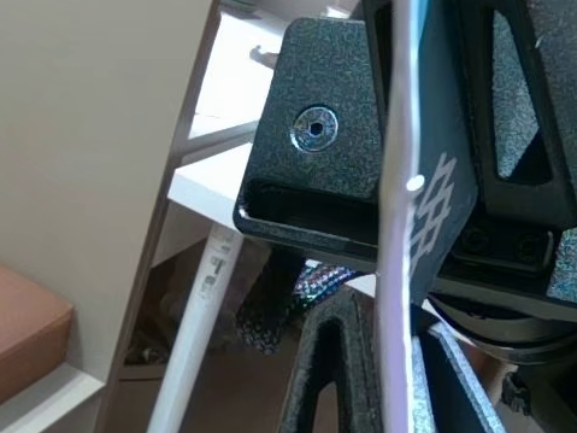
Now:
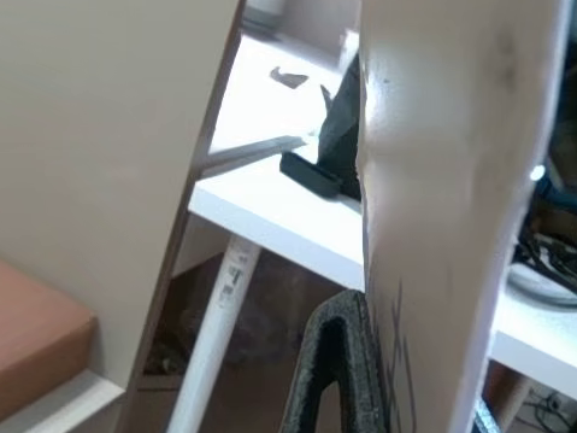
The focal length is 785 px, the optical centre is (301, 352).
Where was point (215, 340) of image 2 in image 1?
[197, 331]
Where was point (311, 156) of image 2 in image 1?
hidden
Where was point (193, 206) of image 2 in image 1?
[173, 194]
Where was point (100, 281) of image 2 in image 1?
[78, 271]
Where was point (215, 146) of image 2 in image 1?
[194, 131]
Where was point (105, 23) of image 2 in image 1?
[77, 2]
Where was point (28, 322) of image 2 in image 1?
[2, 316]
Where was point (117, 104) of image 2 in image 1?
[91, 87]
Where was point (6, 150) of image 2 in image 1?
out of view
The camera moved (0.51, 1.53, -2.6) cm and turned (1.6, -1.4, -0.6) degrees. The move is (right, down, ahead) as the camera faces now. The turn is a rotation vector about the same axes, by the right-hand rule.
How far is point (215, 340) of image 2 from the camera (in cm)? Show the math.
Same point in image 1: (197, 331)
Lens distortion: small
With the camera's turn undone = (197, 331) rotated by (-1.6, 1.4, 0.6) degrees = (217, 352)
Parallax in y = 352 - 340 = 12 px
Pixels from centre = 352 - 352 = 0 px
Depth = (focal length × move down - pixels from centre × move ahead) / parallax = (785 × 1.53 - 0 × (-2.6)) / 12 = (1201.05 - 0) / 12 = 1201.05 / 12 = 100.1 cm
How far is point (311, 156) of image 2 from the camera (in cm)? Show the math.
Same point in image 1: hidden, so can't triangulate
Depth by eye ≈ 109.4 cm
